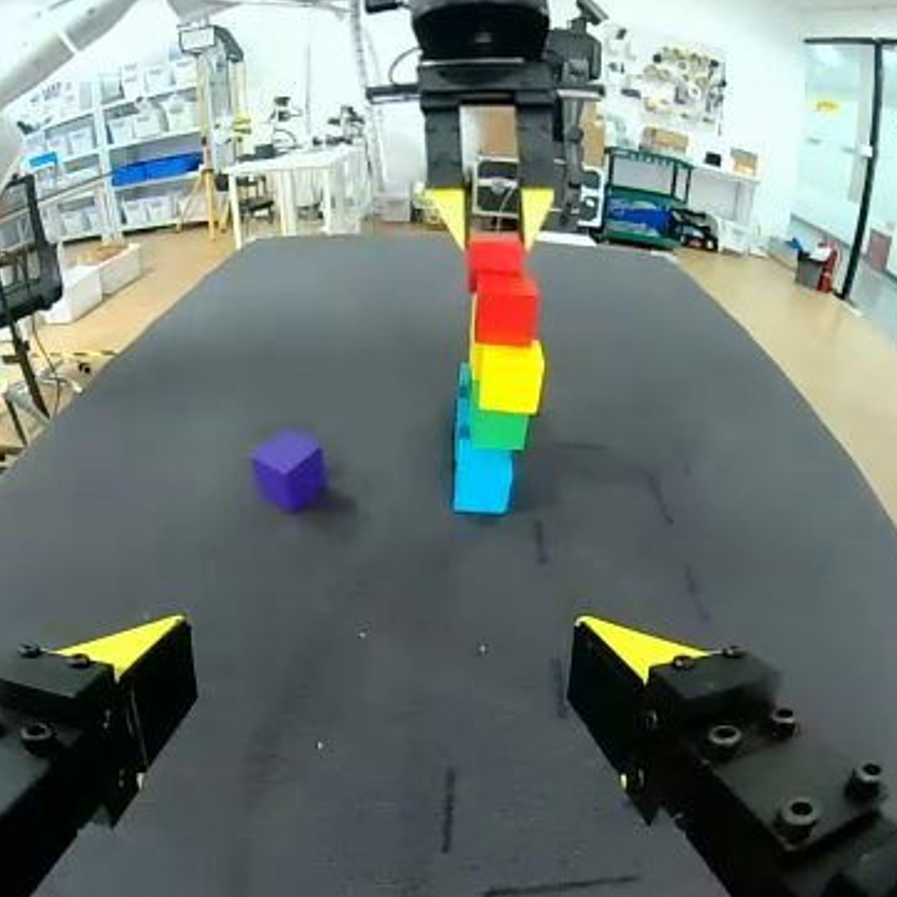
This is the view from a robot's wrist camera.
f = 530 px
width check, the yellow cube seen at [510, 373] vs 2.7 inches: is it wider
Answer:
no
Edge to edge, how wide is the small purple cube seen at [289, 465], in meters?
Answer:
0.039 meters
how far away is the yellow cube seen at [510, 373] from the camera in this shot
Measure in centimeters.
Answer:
25.7 centimeters
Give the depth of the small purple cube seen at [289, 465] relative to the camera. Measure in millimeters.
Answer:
282 millimeters
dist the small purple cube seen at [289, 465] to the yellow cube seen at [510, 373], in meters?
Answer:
0.127 meters
